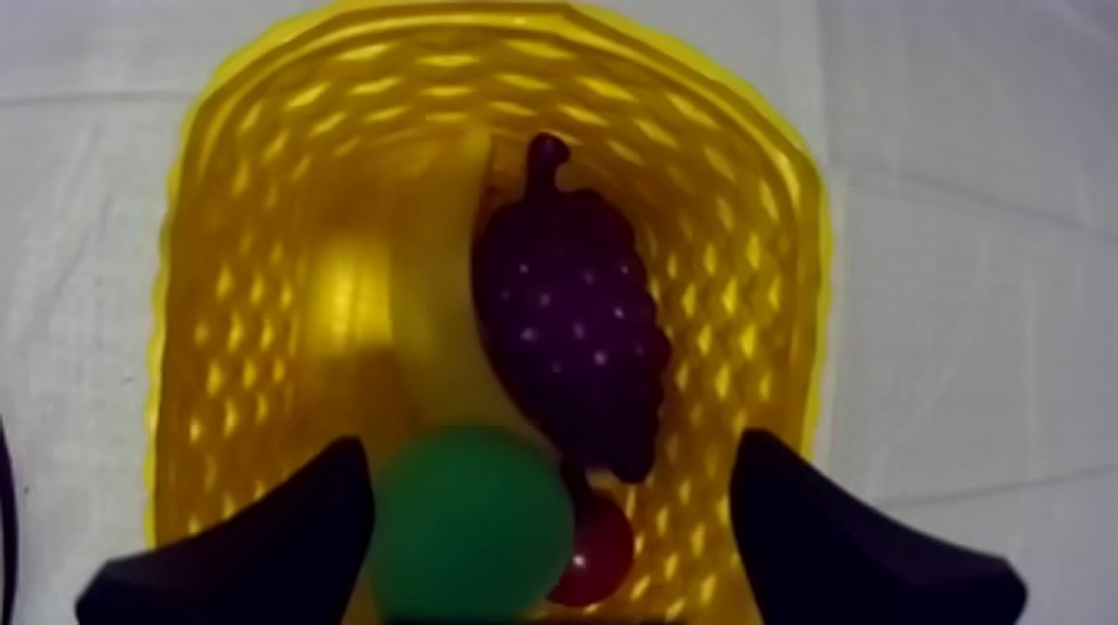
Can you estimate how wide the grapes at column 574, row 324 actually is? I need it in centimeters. 6.0 cm
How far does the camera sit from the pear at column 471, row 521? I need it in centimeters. 18.3 cm
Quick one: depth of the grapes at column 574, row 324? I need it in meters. 0.220 m
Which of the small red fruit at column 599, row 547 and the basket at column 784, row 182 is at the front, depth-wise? the basket
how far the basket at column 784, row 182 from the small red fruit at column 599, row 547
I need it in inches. 5.6 in
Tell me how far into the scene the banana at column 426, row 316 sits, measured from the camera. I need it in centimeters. 22.5 cm
